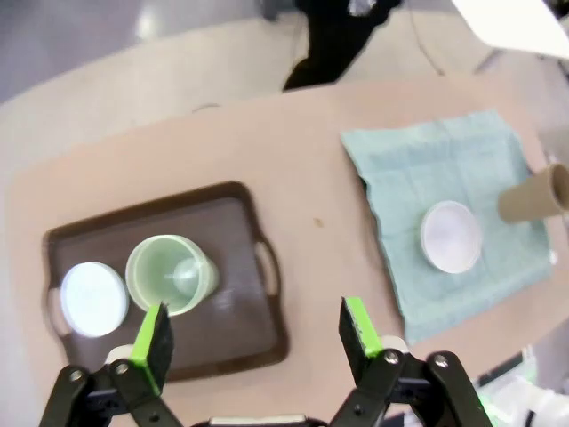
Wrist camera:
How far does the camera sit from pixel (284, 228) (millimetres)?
It's about 512mm away.
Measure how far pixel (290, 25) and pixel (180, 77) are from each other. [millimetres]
approx 687mm
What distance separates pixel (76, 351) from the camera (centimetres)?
Depth: 45.6cm.
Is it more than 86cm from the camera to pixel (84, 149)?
nope
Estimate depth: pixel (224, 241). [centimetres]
Roughly 50.2cm from the viewpoint.
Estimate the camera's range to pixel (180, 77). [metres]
That's 1.524m.
